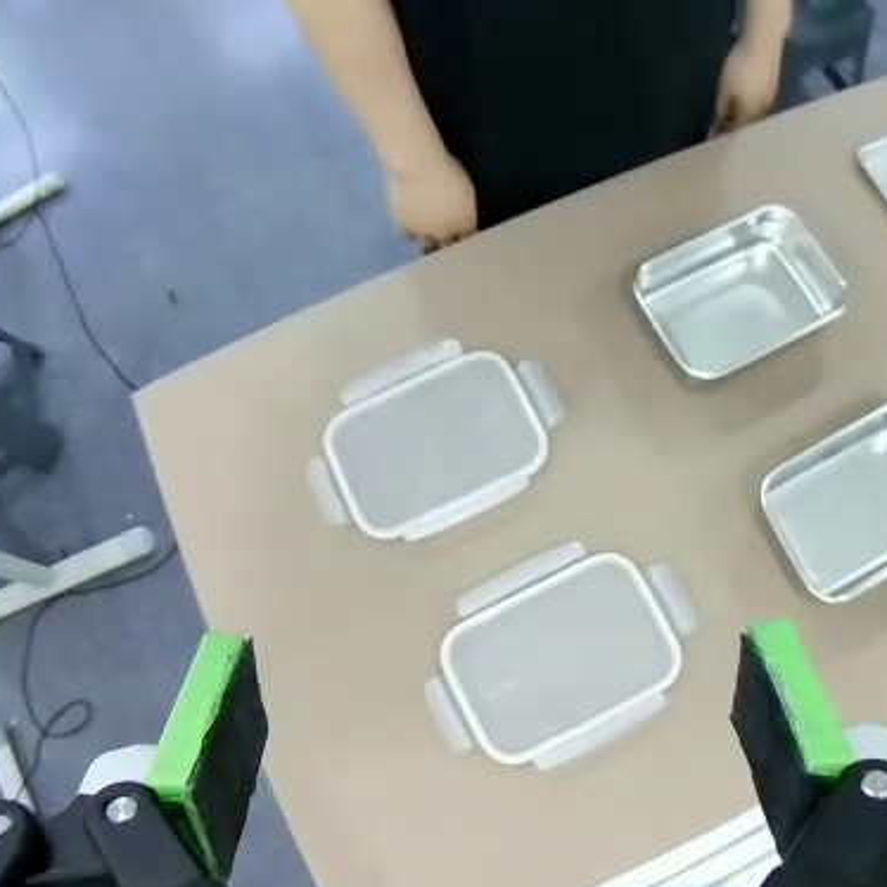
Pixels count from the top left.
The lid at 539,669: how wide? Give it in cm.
13.4 cm.

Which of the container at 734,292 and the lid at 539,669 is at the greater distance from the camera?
The container.

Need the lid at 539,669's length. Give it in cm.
19.0 cm.

